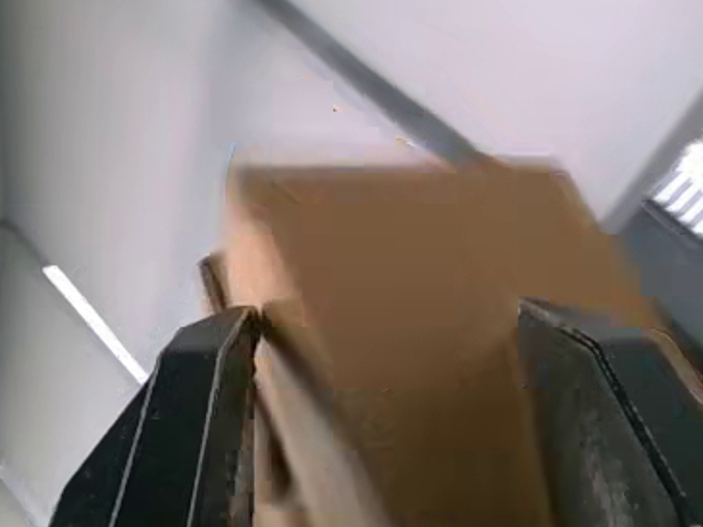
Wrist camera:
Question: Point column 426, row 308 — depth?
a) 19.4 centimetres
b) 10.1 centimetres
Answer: b

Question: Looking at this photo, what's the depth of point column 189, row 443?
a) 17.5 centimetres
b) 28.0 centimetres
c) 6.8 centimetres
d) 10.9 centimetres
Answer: c

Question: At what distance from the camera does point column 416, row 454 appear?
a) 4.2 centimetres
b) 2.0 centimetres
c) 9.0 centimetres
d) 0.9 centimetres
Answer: c

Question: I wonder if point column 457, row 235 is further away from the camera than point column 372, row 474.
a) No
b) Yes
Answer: b

